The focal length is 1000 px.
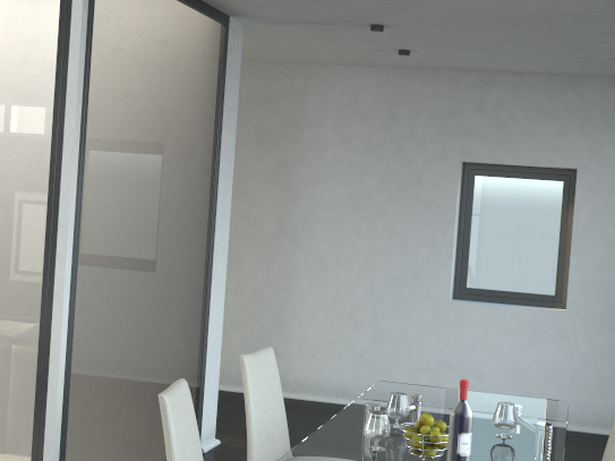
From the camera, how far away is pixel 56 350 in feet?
14.9

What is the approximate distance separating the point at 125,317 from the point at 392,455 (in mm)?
2045

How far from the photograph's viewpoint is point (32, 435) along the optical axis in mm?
4579

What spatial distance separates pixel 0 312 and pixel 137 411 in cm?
107

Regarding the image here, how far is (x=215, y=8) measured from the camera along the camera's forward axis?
5.98 meters

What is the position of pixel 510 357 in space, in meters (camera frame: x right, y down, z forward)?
(1.57, 0.98, 7.68)

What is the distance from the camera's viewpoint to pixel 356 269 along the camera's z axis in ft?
26.3

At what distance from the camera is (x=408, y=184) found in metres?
7.89

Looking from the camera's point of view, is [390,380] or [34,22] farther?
[390,380]

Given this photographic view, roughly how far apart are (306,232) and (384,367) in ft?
4.09

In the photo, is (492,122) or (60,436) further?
(492,122)

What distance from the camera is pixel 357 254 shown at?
8004 millimetres

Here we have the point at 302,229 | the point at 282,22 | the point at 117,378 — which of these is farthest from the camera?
the point at 302,229

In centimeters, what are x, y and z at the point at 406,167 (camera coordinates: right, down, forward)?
(78, -50, 789)

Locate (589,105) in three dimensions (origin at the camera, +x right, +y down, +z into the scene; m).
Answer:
(2.14, -0.95, 7.50)

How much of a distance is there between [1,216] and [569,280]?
177 inches

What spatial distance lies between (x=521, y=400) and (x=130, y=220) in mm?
2125

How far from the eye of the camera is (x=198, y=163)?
19.4 ft

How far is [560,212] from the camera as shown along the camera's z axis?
777 cm

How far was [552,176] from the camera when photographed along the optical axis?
7778 mm

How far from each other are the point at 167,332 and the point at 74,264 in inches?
46.6

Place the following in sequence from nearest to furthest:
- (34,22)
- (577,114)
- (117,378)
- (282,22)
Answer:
(34,22)
(117,378)
(282,22)
(577,114)

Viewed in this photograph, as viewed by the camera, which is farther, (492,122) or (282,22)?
(492,122)
